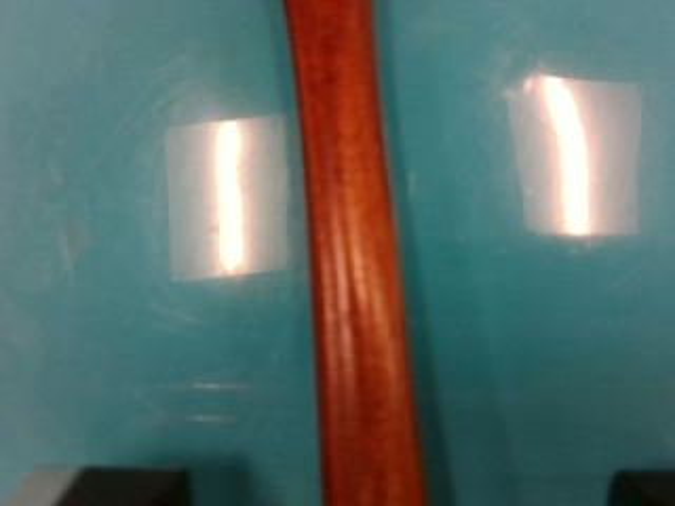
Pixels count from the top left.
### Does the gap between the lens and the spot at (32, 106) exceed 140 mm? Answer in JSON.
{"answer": false}

